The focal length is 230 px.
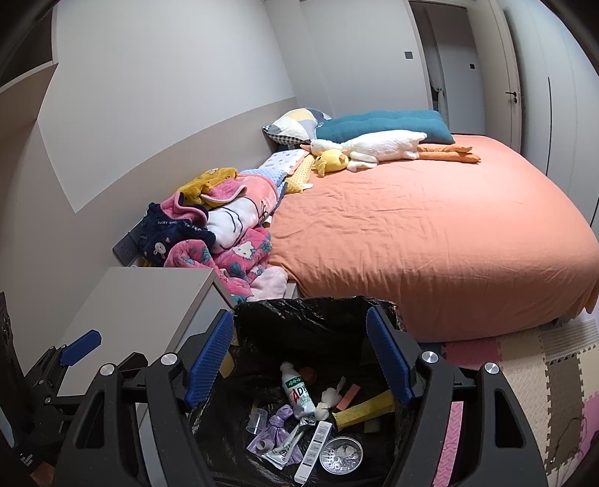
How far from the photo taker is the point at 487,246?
60.5 cm

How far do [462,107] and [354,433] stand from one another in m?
4.325

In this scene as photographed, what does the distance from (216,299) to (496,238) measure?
35.05 inches

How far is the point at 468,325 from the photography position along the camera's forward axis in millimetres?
661

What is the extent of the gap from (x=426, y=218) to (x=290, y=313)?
0.672 m

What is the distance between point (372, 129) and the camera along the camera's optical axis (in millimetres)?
1480

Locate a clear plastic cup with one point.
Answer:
(257,417)

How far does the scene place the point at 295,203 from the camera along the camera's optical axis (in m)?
1.143

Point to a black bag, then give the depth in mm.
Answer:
(311,319), 408 mm

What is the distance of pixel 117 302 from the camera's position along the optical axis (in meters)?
0.406

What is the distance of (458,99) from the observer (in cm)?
258.1

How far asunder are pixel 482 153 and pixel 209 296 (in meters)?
1.733

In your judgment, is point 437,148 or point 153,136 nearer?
point 153,136

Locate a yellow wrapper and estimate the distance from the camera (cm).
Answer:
(364,410), 33.8 cm

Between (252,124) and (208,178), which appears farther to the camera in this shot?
(252,124)

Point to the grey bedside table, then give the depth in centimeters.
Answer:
(148, 301), 37.9 centimeters

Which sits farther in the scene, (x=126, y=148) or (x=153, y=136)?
(x=153, y=136)

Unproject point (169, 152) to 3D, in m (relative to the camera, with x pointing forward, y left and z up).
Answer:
(0.833, 0.555, 0.396)

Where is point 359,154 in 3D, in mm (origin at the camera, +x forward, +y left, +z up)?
(1328, -370, 549)

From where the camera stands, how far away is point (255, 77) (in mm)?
1530

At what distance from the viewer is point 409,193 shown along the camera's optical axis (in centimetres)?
96.1
